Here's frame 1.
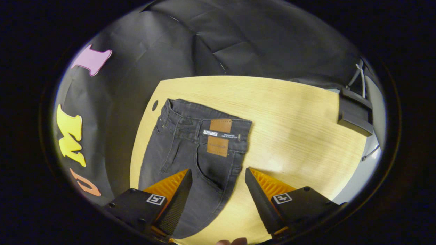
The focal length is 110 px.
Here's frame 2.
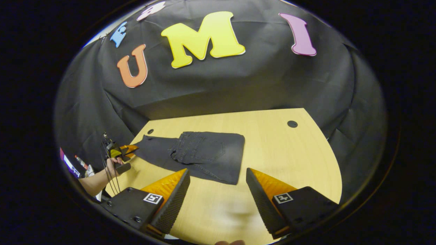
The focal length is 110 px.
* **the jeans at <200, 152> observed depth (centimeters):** 39.9
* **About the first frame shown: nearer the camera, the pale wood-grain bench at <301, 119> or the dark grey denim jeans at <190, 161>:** pale wood-grain bench
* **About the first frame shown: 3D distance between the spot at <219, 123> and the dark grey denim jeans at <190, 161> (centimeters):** 9.8
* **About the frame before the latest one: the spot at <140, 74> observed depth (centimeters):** 42.5
